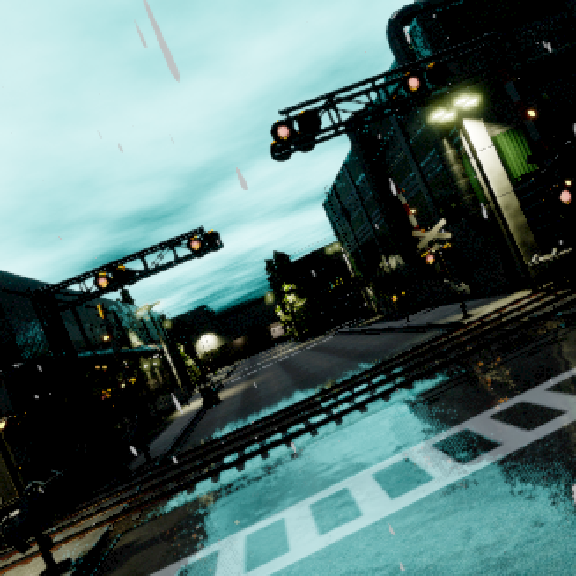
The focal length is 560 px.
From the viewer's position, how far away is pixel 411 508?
29.6ft

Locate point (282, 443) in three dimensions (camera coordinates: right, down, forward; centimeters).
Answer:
(-9, 478, 1735)

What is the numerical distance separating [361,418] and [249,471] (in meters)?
3.65

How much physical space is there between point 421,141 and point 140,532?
1064 inches

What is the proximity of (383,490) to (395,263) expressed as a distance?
40433mm

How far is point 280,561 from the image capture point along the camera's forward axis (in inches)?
368

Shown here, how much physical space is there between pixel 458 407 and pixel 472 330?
9548mm

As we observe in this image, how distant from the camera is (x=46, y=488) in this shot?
2156cm

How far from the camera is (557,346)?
15164 millimetres

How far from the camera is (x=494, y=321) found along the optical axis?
2239 cm

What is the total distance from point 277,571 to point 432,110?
988 inches

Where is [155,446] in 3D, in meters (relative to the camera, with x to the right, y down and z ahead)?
(-7.15, 8.80, 31.79)

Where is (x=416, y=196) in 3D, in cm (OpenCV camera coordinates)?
(901, -628, 3835)

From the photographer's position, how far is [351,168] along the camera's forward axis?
50935mm

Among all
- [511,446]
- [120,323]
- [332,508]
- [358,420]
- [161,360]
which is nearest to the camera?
[511,446]

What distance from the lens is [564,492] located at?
726cm

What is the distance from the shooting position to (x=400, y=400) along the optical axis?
55.3ft

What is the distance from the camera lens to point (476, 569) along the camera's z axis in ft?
21.2

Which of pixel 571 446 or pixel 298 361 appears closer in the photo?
pixel 571 446

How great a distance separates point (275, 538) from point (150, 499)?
7.71 m

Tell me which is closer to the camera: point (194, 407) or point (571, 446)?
point (571, 446)

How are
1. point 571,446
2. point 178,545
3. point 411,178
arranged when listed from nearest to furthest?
point 571,446, point 178,545, point 411,178

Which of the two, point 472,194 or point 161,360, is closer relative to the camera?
point 472,194
